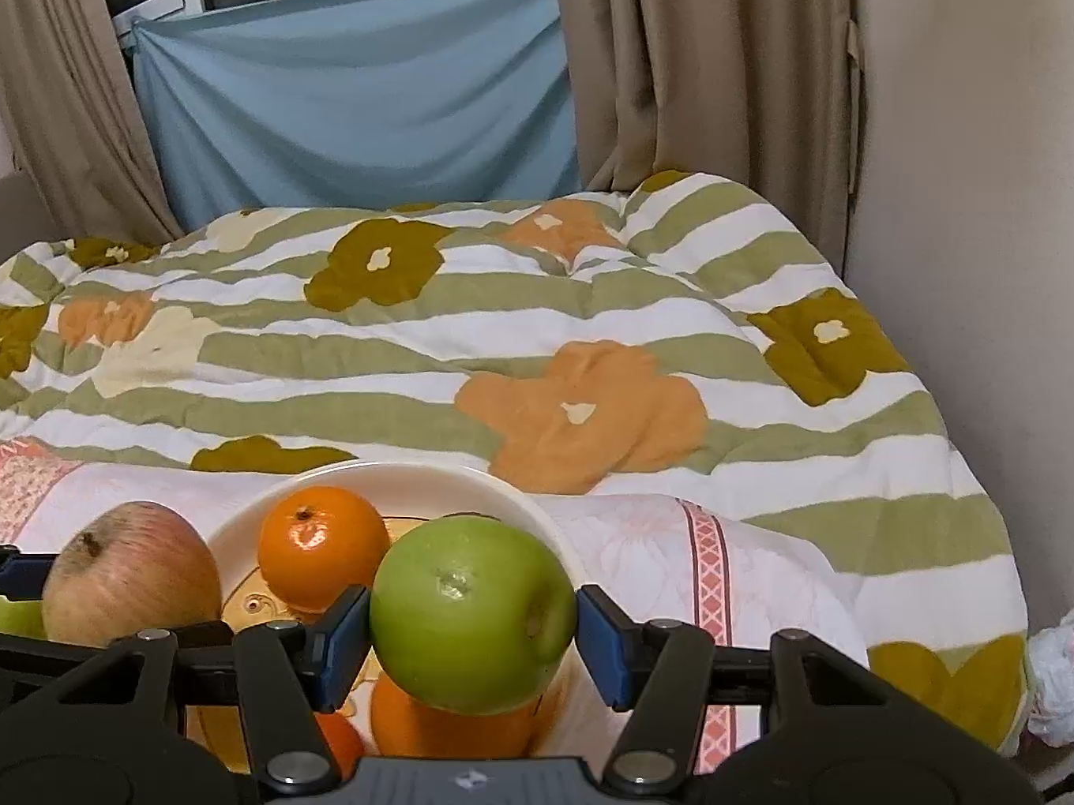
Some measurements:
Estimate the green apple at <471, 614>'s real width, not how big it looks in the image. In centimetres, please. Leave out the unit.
4.5
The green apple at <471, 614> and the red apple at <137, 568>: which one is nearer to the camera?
green apple
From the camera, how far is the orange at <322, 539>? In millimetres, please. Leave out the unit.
246
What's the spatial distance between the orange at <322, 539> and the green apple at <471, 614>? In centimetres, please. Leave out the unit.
14.4
